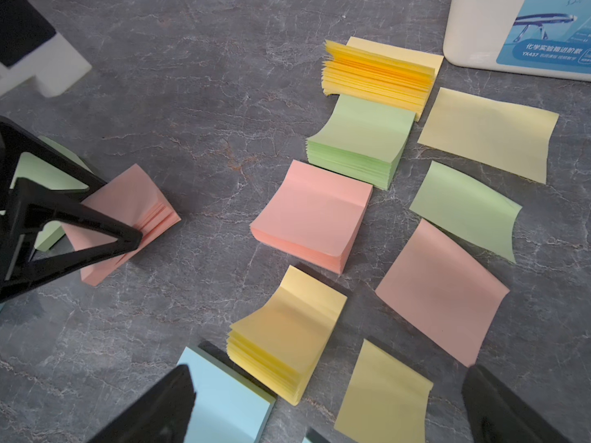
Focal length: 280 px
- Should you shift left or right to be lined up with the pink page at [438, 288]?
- right
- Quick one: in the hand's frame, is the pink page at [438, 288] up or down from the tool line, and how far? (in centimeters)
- down by 4.4 centimeters
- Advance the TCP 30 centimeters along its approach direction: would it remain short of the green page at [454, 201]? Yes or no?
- no
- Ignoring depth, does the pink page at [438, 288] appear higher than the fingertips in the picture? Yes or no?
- yes
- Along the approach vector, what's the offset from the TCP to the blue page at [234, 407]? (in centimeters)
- 5.6 centimeters
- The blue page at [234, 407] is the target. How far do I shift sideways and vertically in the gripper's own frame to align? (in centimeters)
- left by 6.6 centimeters, down by 10.5 centimeters
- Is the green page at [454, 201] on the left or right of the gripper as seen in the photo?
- right
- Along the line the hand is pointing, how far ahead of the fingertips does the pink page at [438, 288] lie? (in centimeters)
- 10.3 centimeters
